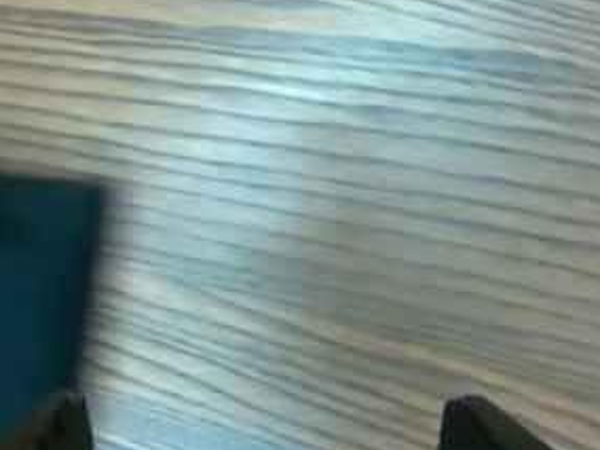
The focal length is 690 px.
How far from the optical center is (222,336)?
0.275 metres

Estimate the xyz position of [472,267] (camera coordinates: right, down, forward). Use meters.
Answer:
(0.065, 0.016, 0.267)

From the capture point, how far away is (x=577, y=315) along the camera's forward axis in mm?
268

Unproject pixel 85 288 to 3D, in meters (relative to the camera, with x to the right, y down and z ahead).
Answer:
(-0.087, 0.025, 0.276)

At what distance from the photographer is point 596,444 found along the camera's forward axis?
0.894 feet

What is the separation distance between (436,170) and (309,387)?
98mm

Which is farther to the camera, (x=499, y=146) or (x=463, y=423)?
(x=499, y=146)

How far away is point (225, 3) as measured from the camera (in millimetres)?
261

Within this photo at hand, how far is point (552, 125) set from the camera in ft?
0.854

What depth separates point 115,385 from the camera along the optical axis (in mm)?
279

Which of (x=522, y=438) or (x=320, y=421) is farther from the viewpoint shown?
(x=320, y=421)

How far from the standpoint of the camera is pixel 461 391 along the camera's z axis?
273 mm

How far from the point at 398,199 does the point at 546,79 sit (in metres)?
0.071

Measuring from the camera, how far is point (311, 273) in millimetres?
271

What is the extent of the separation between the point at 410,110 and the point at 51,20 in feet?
0.482

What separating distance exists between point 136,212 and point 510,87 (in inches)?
6.00

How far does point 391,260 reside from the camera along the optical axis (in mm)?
269

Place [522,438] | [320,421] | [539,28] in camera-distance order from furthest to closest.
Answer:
[320,421] → [539,28] → [522,438]

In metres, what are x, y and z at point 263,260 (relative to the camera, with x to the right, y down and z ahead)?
(-0.015, 0.014, 0.271)

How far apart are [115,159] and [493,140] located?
147 mm

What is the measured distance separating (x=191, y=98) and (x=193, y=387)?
0.116 m

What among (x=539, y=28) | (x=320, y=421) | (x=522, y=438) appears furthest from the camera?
(x=320, y=421)
